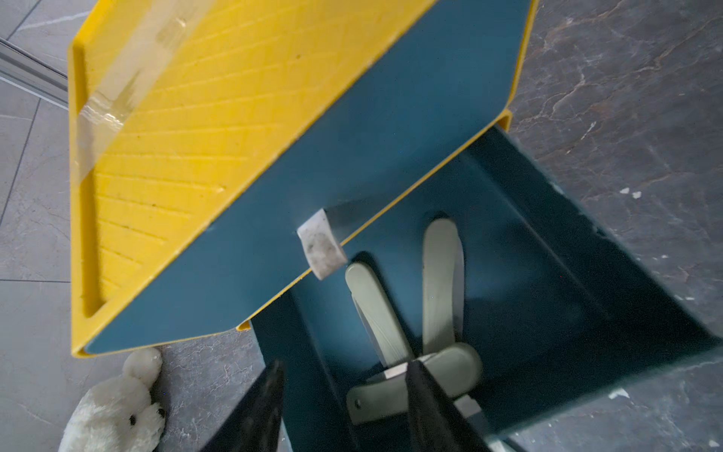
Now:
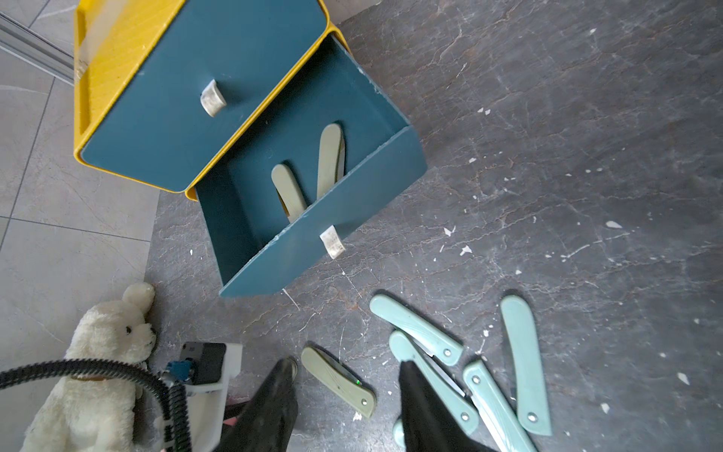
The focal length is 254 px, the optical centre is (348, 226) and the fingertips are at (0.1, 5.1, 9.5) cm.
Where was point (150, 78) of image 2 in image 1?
[220, 231]
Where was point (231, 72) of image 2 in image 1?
[349, 194]
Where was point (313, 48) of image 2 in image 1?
[468, 143]
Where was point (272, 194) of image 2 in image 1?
[345, 299]
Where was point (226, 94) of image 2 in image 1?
[335, 221]
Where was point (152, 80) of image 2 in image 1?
[223, 233]
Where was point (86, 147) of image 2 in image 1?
[94, 340]
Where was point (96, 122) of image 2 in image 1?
[116, 311]
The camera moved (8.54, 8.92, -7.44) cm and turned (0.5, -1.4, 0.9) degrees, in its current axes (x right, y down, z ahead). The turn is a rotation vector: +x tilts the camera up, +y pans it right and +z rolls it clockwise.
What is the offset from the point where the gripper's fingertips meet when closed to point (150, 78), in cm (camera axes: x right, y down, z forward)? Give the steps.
In image 1: (220, 231)
Lens distortion: small
Corrected for the turn = (220, 231) rotated by (-0.5, 1.4, -0.9) degrees = (228, 235)
Disparity in y = 235 − 78 = 157 px
Pixels from centre = 235 − 226 = 9 px
Depth = (focal length × move down − pixels from centre × move ahead) / disparity = (254 × 8.92 − 9 × (-7.44)) / 157 = (2265.68 − (-66.96)) / 157 = 2332.64 / 157 = 14.9 cm
Right of the camera ≈ -11.6 cm
Down from the camera ≈ -8.1 cm
Offset = (right, down, depth) − fingertips = (-11.6, -8.1, 14.9) − (0.1, 5.1, 9.5) = (-11.7, -13.2, 5.4) cm
Between the fingers? no
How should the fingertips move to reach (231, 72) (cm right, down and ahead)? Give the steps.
In image 1: (349, 194)
Lens distortion: small
Corrected for the turn = (349, 194) rotated by (-0.5, 1.4, -0.9) degrees = (355, 196)
Disparity in x = 355 − 231 = 124 px
Pixels from centre = 355 − 348 = 7 px
Depth = (focal length × move right − pixels from centre × move ahead) / disparity = (254 × 8.54 − 7 × (-7.44)) / 124 = (2169.16 − (-52.08)) / 124 = 2221.24 / 124 = 17.9 cm
Right of the camera ≈ -8.2 cm
Down from the camera ≈ -10.1 cm
Offset = (right, down, depth) − fingertips = (-8.2, -10.1, 17.9) − (0.1, 5.1, 9.5) = (-8.3, -15.2, 8.4) cm
Between the fingers? no
